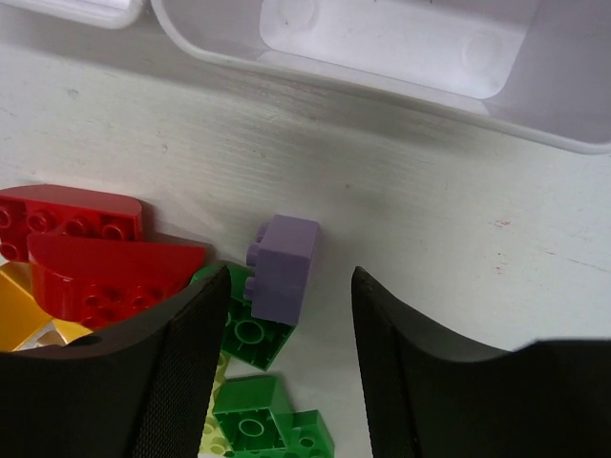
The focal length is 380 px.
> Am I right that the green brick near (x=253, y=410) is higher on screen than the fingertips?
No.
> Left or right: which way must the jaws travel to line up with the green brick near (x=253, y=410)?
Left.
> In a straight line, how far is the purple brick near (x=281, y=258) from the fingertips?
Roughly 1.7 cm.
